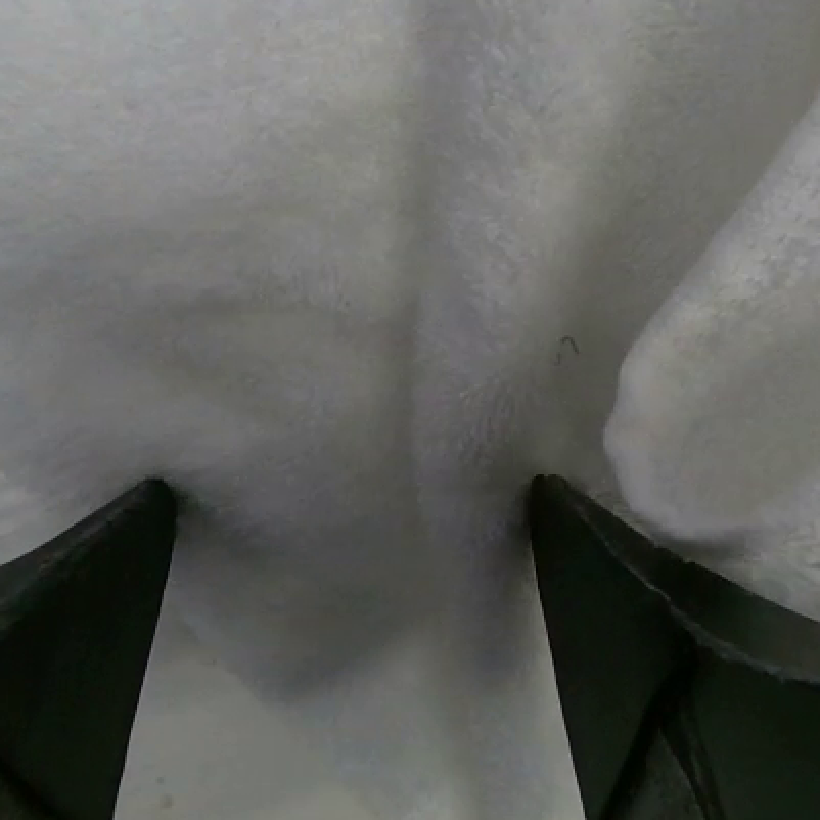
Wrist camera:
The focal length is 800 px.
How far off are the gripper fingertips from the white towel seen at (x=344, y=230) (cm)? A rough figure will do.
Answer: 5 centimetres
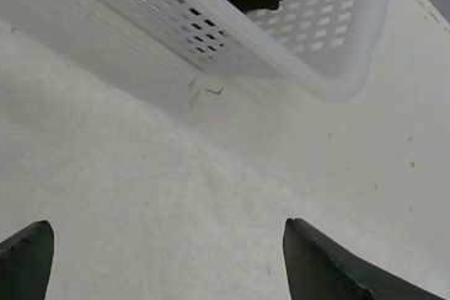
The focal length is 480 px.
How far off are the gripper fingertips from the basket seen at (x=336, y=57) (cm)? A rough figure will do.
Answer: 18 centimetres
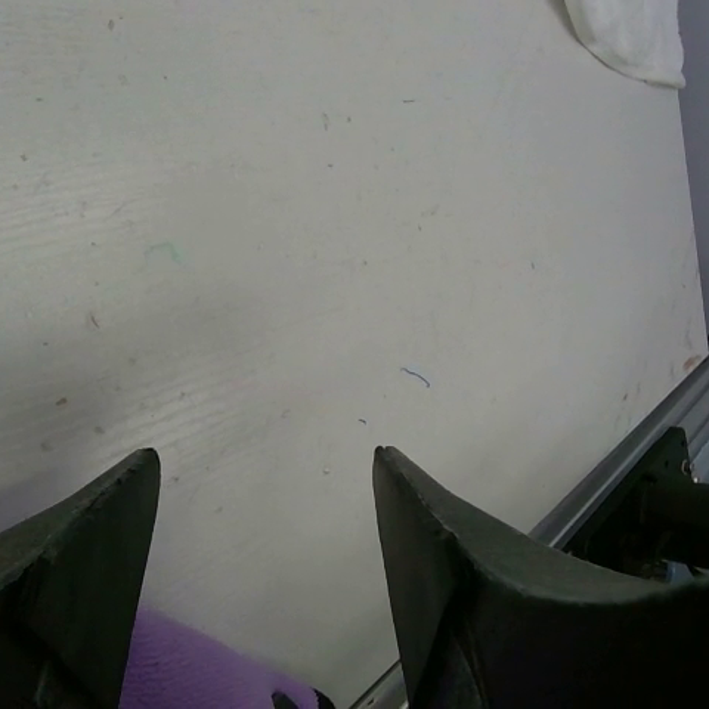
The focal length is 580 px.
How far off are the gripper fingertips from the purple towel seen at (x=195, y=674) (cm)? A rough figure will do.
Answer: 11 centimetres
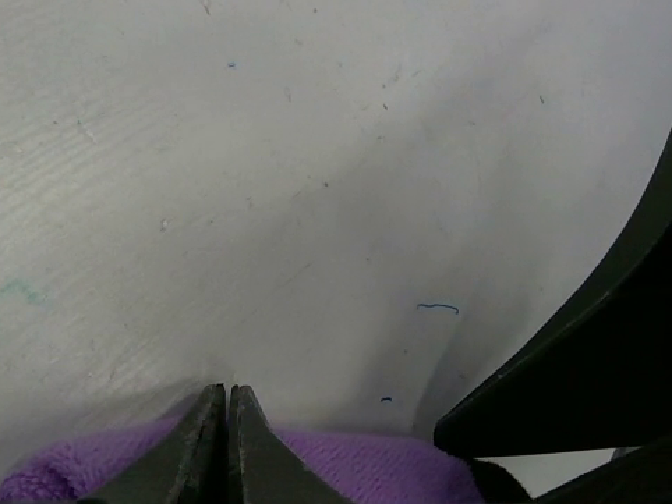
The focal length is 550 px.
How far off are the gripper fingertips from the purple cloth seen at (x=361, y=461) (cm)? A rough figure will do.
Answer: 5 centimetres
